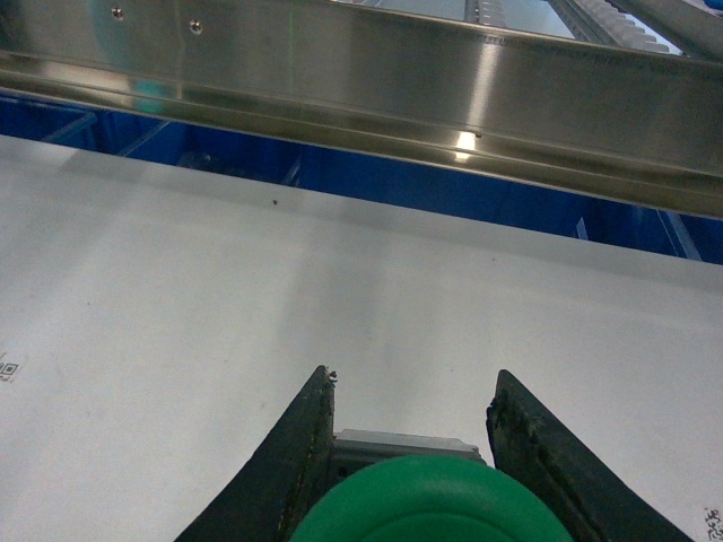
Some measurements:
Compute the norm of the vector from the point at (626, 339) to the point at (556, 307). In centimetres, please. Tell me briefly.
Best guess: 5.7cm.

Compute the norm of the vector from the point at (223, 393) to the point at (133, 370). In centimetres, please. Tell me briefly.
Best guess: 6.4cm.

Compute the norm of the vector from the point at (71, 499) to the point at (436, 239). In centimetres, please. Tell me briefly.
Best guess: 31.5cm.

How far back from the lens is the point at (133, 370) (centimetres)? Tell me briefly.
It's 30.1cm away.

